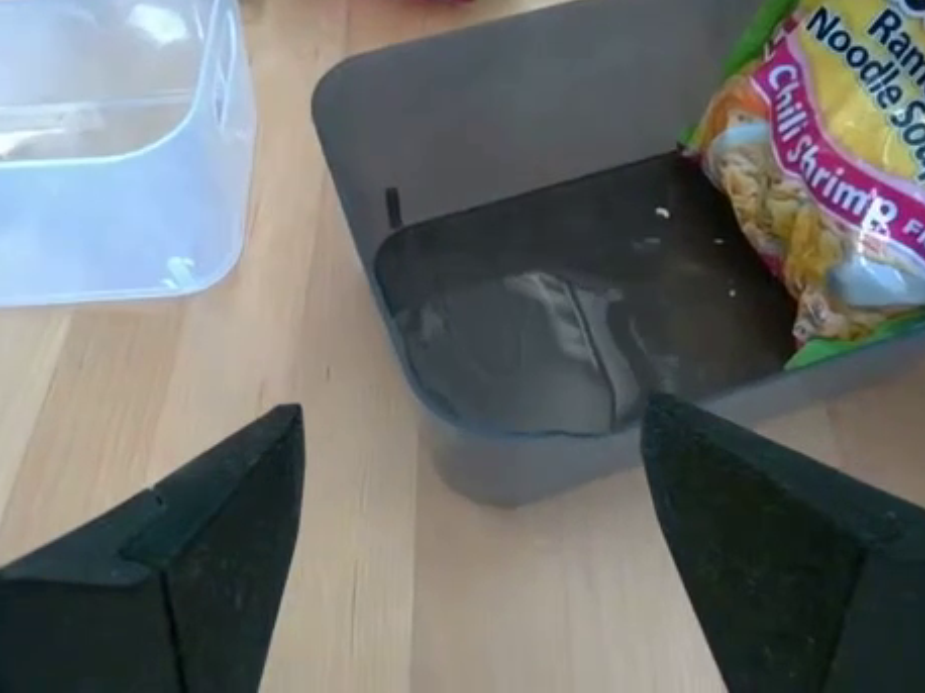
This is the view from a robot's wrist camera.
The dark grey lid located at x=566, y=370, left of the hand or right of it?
right
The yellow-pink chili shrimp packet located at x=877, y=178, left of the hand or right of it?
right
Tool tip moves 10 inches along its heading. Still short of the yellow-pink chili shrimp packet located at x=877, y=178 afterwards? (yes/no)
no
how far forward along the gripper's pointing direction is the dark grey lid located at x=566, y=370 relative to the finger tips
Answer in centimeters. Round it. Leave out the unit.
12
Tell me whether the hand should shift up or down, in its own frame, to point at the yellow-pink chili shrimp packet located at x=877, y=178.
up
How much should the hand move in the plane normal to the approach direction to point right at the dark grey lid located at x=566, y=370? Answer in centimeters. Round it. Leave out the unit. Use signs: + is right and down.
5, 4
